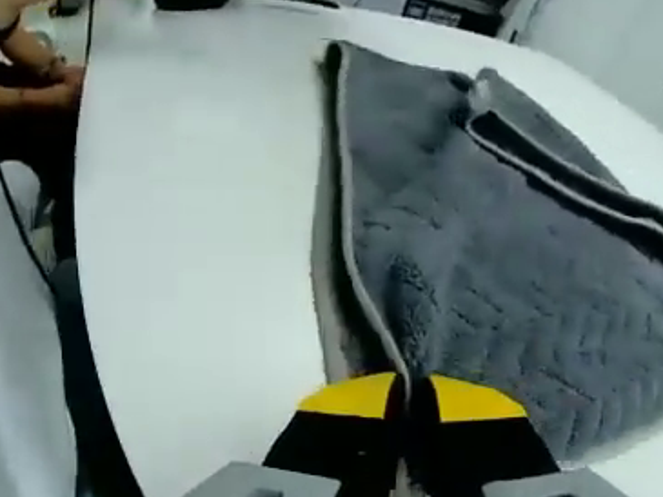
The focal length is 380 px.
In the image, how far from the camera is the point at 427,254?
169 millimetres

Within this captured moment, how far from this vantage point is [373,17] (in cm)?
56.9

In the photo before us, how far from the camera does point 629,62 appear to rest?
1.742 metres

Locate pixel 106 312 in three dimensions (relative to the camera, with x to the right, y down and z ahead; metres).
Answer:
(-0.085, 0.026, 0.126)

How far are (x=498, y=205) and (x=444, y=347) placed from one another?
119 millimetres

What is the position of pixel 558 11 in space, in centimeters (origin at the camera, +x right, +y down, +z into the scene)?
(151.3, -162.2, 192.7)

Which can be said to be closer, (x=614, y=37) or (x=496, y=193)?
(x=496, y=193)

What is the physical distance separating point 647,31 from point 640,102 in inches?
20.07

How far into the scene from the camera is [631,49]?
1.694m

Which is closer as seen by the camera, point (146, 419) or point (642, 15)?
point (146, 419)

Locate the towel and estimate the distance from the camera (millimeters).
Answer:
(529, 240), 198 millimeters

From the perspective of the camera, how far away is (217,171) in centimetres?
19.5

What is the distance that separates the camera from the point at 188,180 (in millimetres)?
185

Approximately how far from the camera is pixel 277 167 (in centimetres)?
21.0

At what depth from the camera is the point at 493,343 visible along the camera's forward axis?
0.452ft

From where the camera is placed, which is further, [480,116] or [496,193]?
[480,116]

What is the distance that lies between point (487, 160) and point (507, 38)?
8.285ft

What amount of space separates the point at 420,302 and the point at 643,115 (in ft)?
9.062
